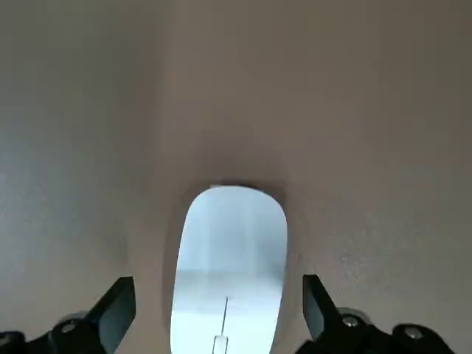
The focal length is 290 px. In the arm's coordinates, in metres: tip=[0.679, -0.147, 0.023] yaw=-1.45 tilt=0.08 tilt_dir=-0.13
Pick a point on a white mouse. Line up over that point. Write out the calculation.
White mouse: at (229, 265)
Where the gripper would land: (221, 278)
Error right in the picture: about 0.005 m
Error up in the picture: about 0.006 m
Picture right, in the arm's axes = (cos(yaw), sin(yaw)) = (cos(-1.45), sin(-1.45)) = (0.121, -0.993)
Picture up, in the arm's axes = (-sin(yaw), cos(yaw)) = (0.993, 0.121)
Move = error right * picture right + error up * picture up = 0.005 * (0.121, -0.993) + 0.006 * (0.993, 0.121) = (0.007, -0.004) m
Target = tip + move = (0.679, -0.147) + (0.007, -0.004) = (0.686, -0.151) m
Length of the move = sqrt(0.007^2 + (-0.004)^2) = 0.008 m
Lined up to begin with (within 0.02 m)? 0.008 < 0.02, so yes
